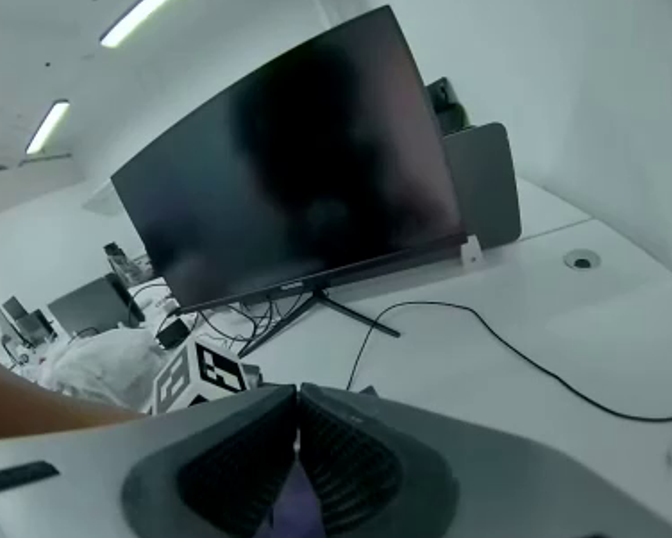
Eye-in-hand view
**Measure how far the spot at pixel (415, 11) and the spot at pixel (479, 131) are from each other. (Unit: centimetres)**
140.2cm

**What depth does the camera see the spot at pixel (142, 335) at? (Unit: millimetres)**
570mm

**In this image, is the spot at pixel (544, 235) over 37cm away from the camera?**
Yes

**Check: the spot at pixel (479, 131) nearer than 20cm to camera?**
No

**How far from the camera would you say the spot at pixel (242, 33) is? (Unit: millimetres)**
2135mm

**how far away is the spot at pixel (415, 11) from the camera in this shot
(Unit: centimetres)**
113.0cm

